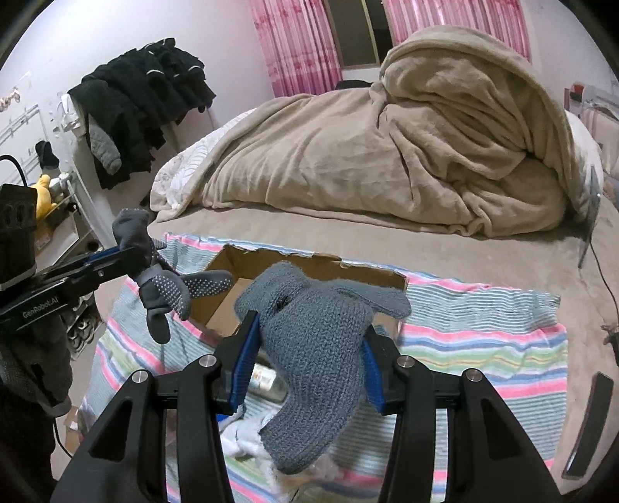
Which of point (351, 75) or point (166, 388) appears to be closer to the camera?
point (166, 388)

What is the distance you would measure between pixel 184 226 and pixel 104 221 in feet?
4.24

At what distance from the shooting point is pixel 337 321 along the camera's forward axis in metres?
0.09

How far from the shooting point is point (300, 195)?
0.51 m

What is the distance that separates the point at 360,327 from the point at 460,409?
0.173 feet

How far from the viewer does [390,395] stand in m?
0.06

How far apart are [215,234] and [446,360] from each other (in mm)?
540

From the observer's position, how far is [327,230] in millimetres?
476

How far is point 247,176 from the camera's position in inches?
21.76

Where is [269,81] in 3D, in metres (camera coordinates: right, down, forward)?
(-0.477, -2.233, 2.474)

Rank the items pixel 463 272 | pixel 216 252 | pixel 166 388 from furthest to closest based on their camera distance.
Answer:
pixel 216 252
pixel 463 272
pixel 166 388

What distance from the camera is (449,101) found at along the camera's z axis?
0.30 metres

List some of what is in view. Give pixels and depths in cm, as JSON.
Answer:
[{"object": "open cardboard box", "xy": [310, 267], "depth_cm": 28.7}, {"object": "thick blue-grey knitted glove", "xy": [313, 344], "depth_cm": 8.7}, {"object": "striped towel", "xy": [484, 341], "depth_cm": 20.8}]

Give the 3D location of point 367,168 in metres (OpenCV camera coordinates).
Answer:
(0.115, -0.159, 0.415)

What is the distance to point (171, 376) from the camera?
6.8cm

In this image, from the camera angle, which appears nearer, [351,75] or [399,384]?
[399,384]

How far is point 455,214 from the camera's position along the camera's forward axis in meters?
0.37

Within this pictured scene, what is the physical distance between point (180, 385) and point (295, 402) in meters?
0.05
